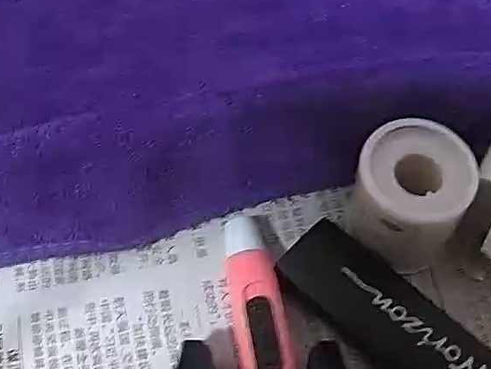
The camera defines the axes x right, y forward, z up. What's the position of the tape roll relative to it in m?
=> 0.039, 0.124, 0.012
